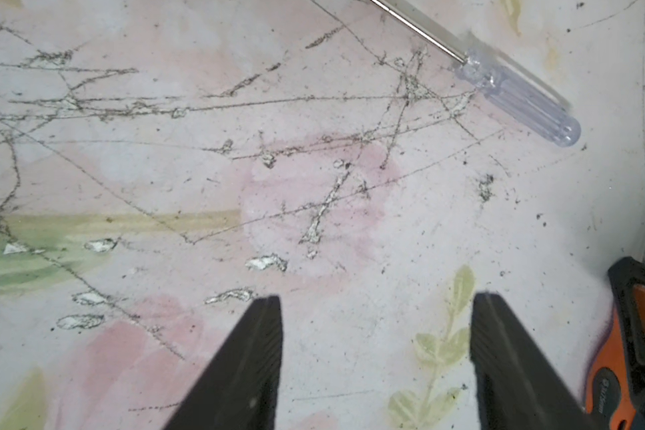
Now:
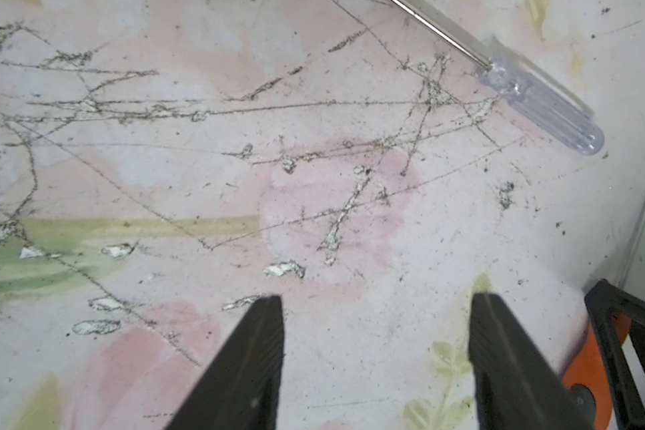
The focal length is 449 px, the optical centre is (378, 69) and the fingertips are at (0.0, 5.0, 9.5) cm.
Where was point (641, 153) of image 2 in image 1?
[619, 144]
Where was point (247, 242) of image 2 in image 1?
[229, 235]
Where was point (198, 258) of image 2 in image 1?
[180, 252]
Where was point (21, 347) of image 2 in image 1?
[6, 342]
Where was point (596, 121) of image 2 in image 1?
[573, 113]
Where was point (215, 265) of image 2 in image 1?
[198, 259]
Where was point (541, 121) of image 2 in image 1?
[518, 114]
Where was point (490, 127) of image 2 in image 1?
[468, 120]
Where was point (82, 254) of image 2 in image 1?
[65, 250]
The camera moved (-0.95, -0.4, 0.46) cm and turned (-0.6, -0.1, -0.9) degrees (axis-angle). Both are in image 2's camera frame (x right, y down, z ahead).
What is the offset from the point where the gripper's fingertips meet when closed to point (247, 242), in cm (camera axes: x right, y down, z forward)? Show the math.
Match in image 1: (229, 235)
Lens distortion: small
Without the rotation = (229, 235) rotated by (0.6, 0.1, 0.9) degrees = (228, 227)
Shift in x = 228 - 247 = -19 px
Pixels from centre = 228 - 378 = -150 px
Depth = (focal length * move right - pixels from centre * move ahead) / shift = (449 * (-0.95) - (-150) * 0.46) / (-19) = (-426.55 - (-69)) / (-19) = -357.55 / (-19) = 18.8 cm
Right of the camera ~ -5.5 cm
Down from the camera ~ 6.7 cm
From the fingertips = (right, down, depth) - fingertips = (-5.5, 6.7, 18.8) - (0.0, 5.0, 9.5) = (-5.5, 1.7, 9.3) cm
Is that point where the fingertips would close? no
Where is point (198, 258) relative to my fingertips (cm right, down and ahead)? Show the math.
Match in image 1: (180, 252)
Lens distortion: small
Without the rotation = (180, 252) rotated by (0.6, 0.1, 0.9) degrees = (179, 243)
Shift in x = 179 - 198 = -19 px
Pixels from centre = 179 - 378 = -199 px
Depth = (focal length * move right - pixels from centre * move ahead) / shift = (449 * (-0.95) - (-199) * 0.46) / (-19) = (-426.55 - (-91.54)) / (-19) = -335.01 / (-19) = 17.6 cm
Right of the camera ~ -7.1 cm
Down from the camera ~ 6.9 cm
From the fingertips = (right, down, depth) - fingertips = (-7.1, 6.9, 17.6) - (0.0, 5.0, 9.5) = (-7.1, 1.9, 8.1) cm
Is that point where the fingertips would close? no
